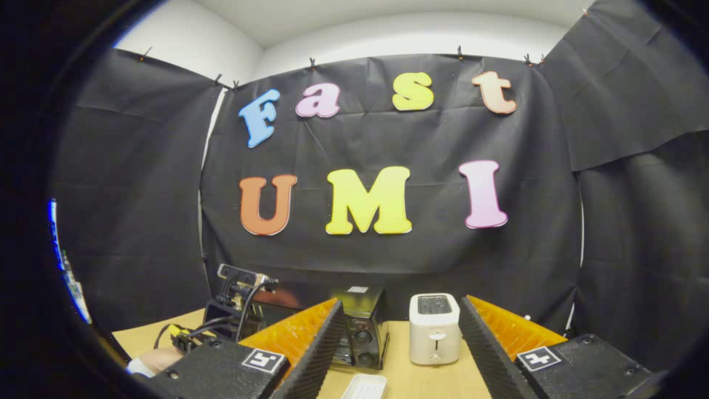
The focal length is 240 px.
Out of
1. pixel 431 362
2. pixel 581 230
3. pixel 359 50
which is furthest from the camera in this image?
pixel 359 50

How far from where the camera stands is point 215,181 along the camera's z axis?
1.18m

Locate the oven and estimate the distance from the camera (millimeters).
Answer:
(362,337), 467 millimeters

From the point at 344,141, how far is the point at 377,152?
16.7 centimetres

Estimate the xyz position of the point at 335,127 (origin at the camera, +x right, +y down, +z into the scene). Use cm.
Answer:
(-9.9, -38.3, 105.8)

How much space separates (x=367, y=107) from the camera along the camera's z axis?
103.9cm

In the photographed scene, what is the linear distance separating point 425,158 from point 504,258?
579 millimetres

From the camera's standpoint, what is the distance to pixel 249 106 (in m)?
1.18

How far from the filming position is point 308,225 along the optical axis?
1.00 m

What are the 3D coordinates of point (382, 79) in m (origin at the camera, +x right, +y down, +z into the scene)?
(0.117, -0.695, 1.045)

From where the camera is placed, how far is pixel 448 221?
0.86 m

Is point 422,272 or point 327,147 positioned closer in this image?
point 422,272

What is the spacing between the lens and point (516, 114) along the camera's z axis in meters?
0.83

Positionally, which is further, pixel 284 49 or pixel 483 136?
pixel 284 49

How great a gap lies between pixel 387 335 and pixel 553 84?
1.50m

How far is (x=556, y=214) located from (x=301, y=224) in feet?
3.67

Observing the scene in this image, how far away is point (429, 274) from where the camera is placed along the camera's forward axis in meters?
0.85

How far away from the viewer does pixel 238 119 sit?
121.2 cm
